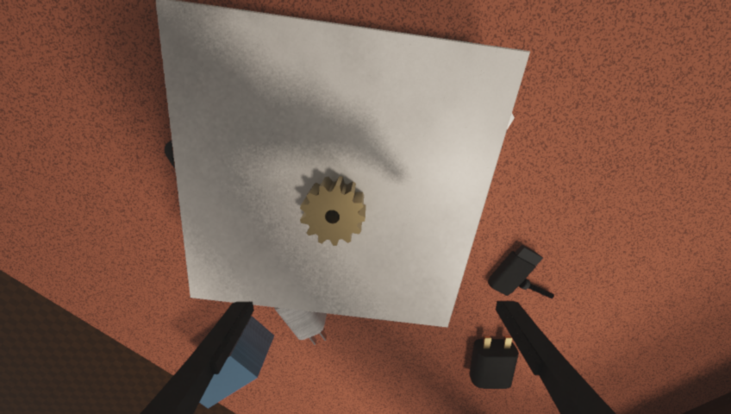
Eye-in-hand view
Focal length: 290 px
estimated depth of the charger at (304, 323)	28.0 cm
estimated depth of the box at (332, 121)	18.0 cm
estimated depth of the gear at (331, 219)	18.7 cm
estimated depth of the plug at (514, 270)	27.6 cm
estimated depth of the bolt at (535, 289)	28.9 cm
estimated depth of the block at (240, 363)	27.4 cm
